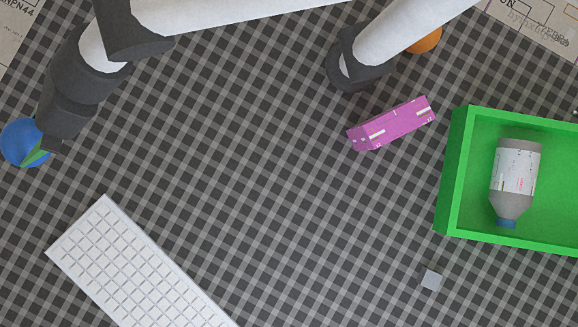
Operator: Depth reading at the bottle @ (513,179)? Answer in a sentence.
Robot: It's about 92.4 cm away.
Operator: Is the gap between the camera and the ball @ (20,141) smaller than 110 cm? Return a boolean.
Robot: true
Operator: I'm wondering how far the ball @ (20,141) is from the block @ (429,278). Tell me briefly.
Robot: 62.9 cm
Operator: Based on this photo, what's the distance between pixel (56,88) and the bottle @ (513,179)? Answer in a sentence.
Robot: My estimate is 65.9 cm.
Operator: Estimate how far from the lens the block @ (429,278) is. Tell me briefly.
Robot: Depth: 95.9 cm.
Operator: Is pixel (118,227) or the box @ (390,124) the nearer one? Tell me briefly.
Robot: The box @ (390,124), it seems.
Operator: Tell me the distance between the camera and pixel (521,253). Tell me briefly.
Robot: Roughly 99.4 cm.
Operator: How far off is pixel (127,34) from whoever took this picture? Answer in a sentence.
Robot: I'd say 55.0 cm.
